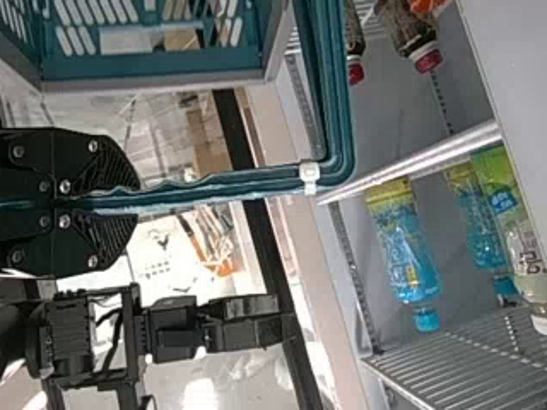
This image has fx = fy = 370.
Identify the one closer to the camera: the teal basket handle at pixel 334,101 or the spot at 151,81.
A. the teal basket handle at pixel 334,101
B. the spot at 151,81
A

